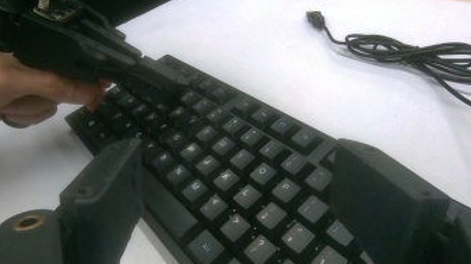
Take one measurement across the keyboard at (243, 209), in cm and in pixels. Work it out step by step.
Real span: about 12.6 cm
Endpoints: (179, 261), (333, 139)
Span in pixels = sqrt((333 - 179)^2 + (261 - 139)^2) = 196 px
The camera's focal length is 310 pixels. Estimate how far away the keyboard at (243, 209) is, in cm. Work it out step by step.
Depth = focal length * real span / span in pixels = 310 * 12.6 / 196 = 19.9 cm
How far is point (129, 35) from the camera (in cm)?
43.1
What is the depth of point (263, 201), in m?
0.181
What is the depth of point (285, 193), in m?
0.180
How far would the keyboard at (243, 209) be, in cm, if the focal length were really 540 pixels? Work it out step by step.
Depth = focal length * real span / span in pixels = 540 * 12.6 / 196 = 34.7 cm
